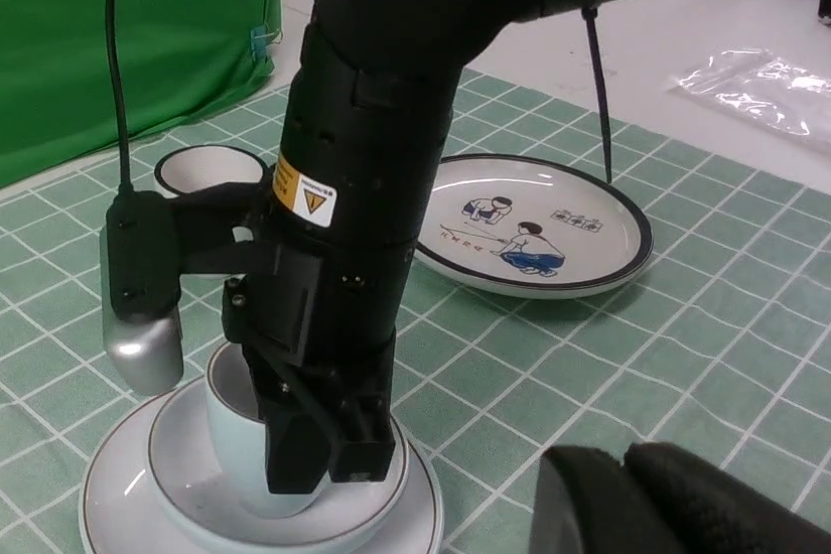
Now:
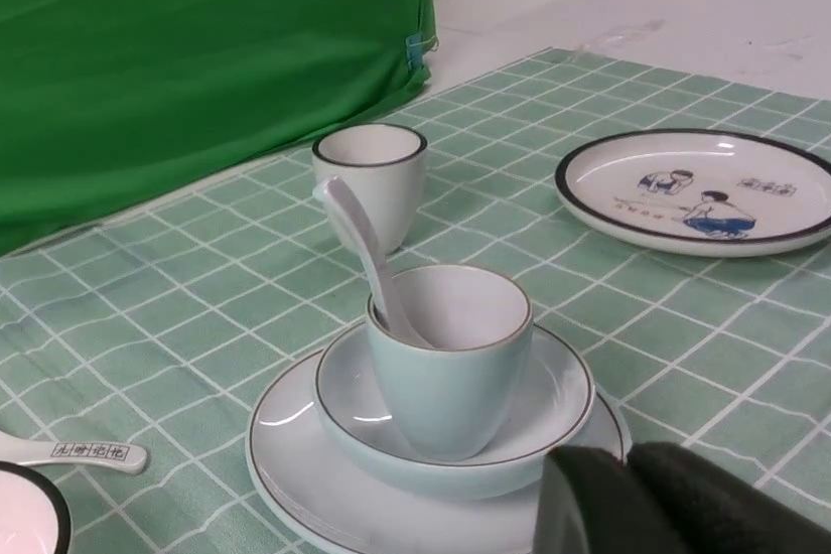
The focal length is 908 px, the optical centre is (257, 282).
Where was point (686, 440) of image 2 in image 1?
[492, 494]
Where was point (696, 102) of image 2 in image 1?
[519, 117]
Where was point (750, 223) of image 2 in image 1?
[560, 260]
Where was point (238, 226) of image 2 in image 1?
[76, 234]
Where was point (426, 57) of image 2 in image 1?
[270, 48]
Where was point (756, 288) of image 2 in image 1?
[562, 330]
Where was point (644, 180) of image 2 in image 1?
[467, 207]
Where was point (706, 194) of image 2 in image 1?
[522, 226]
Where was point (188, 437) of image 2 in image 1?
[19, 491]
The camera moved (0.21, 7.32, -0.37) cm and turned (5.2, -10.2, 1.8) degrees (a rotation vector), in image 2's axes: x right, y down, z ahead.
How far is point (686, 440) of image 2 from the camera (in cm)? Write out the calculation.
Same point in image 1: (492, 494)
Lens distortion: small
With the camera's turn undone = (492, 494) rotated by (-5.2, 10.2, -1.8) degrees = (693, 590)
Parallax in y = 590 - 440 = 150 px
Pixels from centre = 590 - 282 = 308 px
Depth = (focal length * move down - pixels from centre * move ahead) / parallax = (908 * 7.32 - 308 * (-0.37)) / 150 = (6646.56 - (-113.96)) / 150 = 6760.52 / 150 = 45.1 cm
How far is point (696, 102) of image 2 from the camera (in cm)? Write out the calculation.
Same point in image 1: (519, 117)
Lens distortion: small
With the camera's turn undone = (519, 117) rotated by (-5.2, 10.2, -1.8) degrees = (696, 181)
Parallax in y = 181 - 102 = 79 px
Pixels from centre = 181 - 282 = -101 px
Depth = (focal length * move down - pixels from centre * move ahead) / parallax = (908 * 7.32 - (-101) * (-0.37)) / 79 = (6646.56 - 37.37) / 79 = 6609.19 / 79 = 83.7 cm
